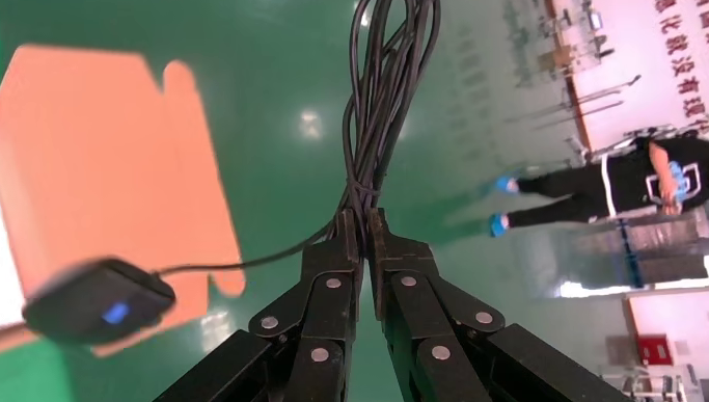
i need the depth for pixel [225, 212]
Round it.
58 cm.

Which is the far one, pixel [201, 119] or pixel [1, 170]?
Pixel [201, 119].

How far away from the viewer does pixel [92, 106] sit? Round it.
47 cm.

How far into the scene is pixel [38, 123], counting from the camera? Round it.
43 cm.

Let me know the depth of pixel [39, 153]. Round it.
43 cm.

Taking depth into account, what's the distance between pixel [38, 123] and pixel [39, 153]? Round it.
3 cm.

Need depth of pixel [588, 118] from the camera. Round it.
417 cm.

